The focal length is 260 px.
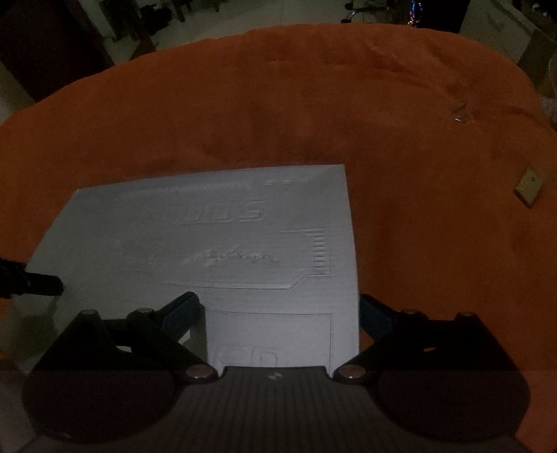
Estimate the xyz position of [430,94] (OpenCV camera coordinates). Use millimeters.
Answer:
(233, -220, 311)

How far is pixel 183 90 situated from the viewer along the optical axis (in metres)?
0.375

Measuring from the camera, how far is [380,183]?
10.71 inches

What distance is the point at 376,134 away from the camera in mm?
295

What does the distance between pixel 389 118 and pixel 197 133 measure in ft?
0.861

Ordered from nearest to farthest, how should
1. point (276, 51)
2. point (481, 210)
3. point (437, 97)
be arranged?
point (481, 210) → point (437, 97) → point (276, 51)

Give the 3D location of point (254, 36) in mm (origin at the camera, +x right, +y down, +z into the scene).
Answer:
(-52, -403, 411)

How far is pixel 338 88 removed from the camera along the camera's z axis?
33.0 cm

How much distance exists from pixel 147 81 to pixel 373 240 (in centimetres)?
50.7

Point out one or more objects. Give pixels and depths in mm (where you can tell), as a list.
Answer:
- orange cloth (313, 104): 323 mm
- small tan tag (529, 186)

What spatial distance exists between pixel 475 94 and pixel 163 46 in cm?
195.7

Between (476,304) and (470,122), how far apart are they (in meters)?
0.267

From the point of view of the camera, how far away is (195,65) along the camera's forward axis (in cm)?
40.0

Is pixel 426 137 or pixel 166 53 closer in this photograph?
pixel 426 137

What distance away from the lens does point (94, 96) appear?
433mm

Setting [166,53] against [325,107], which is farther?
[166,53]

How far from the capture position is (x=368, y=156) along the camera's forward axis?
0.286 meters

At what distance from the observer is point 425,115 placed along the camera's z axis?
0.298 metres
